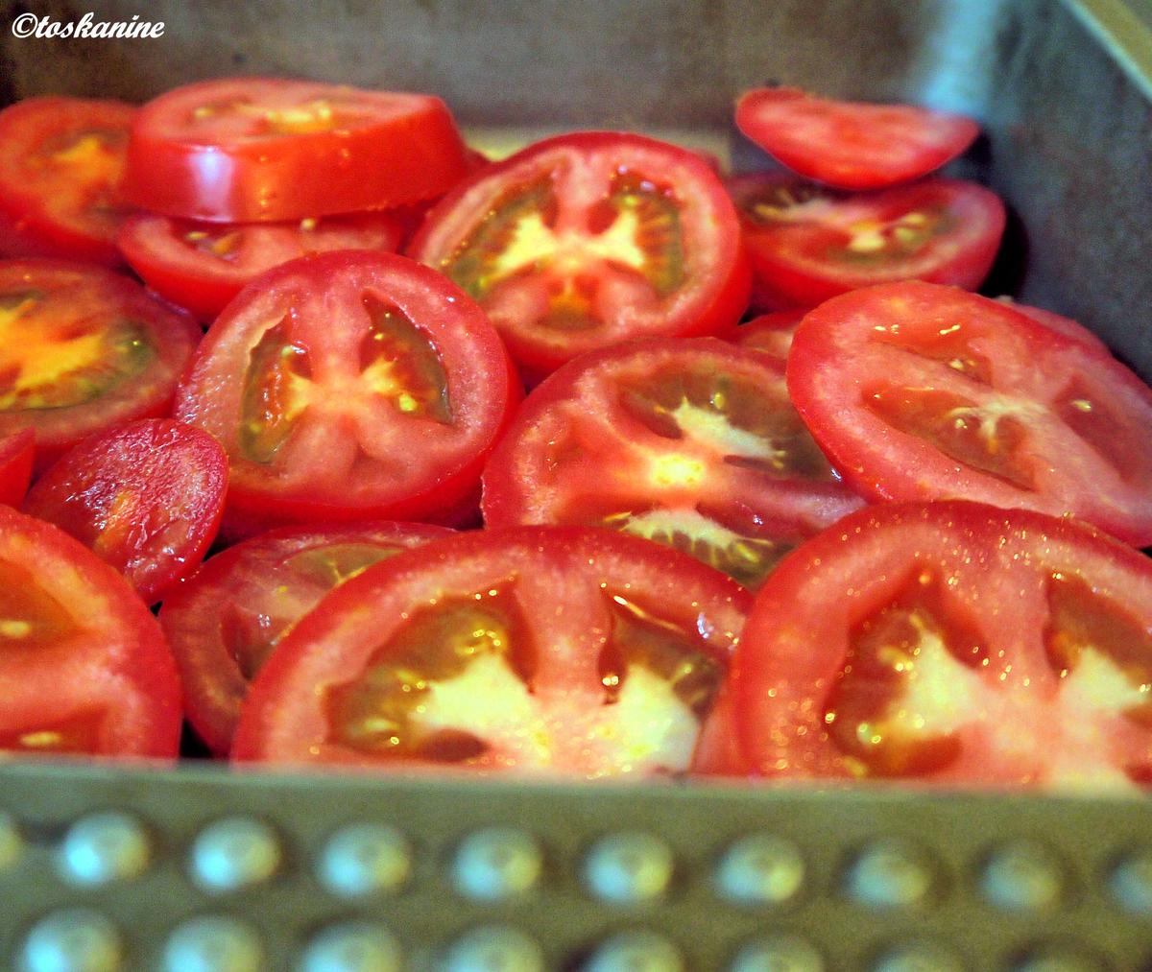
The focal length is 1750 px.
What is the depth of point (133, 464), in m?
0.280
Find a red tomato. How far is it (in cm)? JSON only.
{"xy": [502, 659], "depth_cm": 24.2}
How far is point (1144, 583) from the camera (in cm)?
24.3
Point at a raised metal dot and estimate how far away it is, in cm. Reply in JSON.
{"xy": [364, 861], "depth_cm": 18.7}
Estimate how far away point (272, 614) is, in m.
0.269
